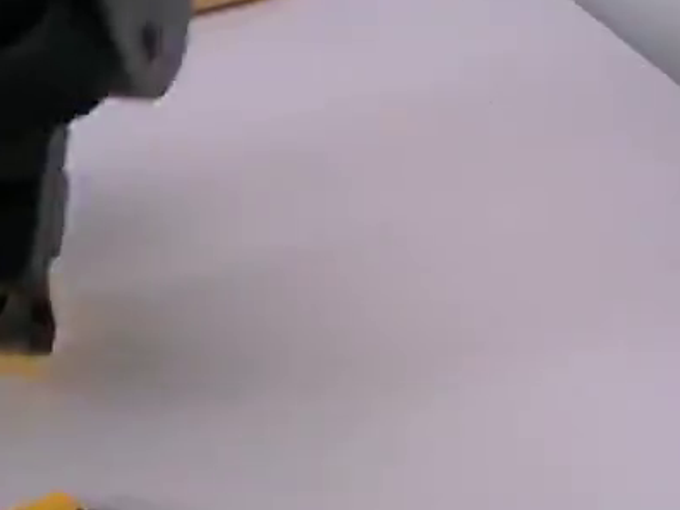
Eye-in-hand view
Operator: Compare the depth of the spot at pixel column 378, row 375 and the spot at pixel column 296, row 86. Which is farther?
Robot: The spot at pixel column 296, row 86.
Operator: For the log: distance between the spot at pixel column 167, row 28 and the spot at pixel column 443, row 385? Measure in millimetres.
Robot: 189 millimetres.
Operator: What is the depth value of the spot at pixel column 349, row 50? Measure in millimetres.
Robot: 430 millimetres.
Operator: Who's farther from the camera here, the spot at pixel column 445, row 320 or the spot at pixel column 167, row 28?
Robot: The spot at pixel column 445, row 320.
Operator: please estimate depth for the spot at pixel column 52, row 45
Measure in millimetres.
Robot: 107 millimetres.
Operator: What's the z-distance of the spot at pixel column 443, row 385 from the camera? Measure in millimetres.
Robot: 270 millimetres.
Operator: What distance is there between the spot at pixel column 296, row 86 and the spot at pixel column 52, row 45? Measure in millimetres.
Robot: 309 millimetres.
